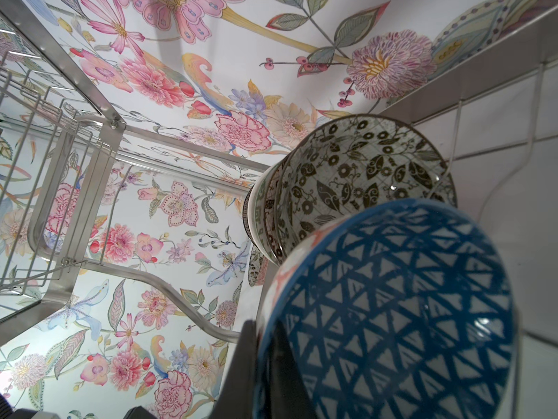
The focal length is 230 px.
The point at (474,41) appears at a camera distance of 21.7 centimeters.
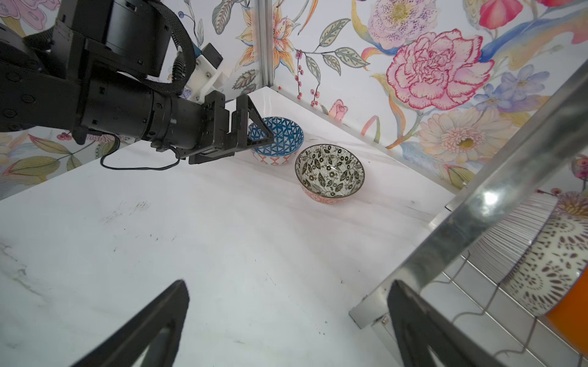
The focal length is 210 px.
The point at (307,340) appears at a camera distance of 24.5 centimeters.
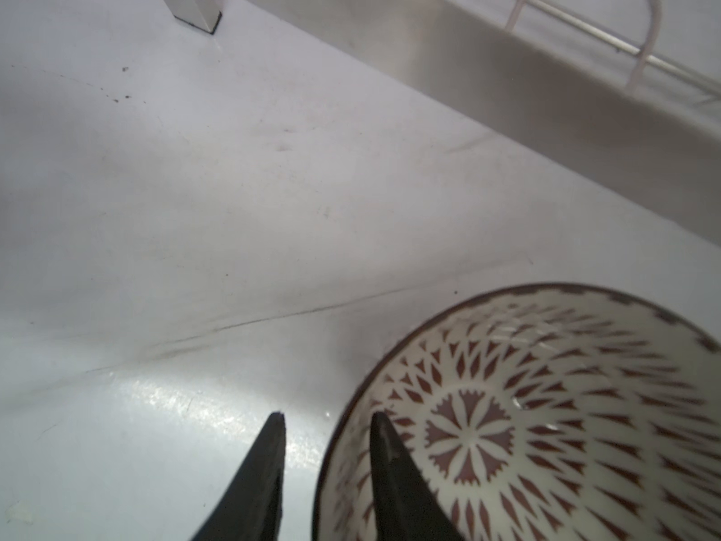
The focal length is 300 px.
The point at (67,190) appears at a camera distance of 11.9 centimeters.
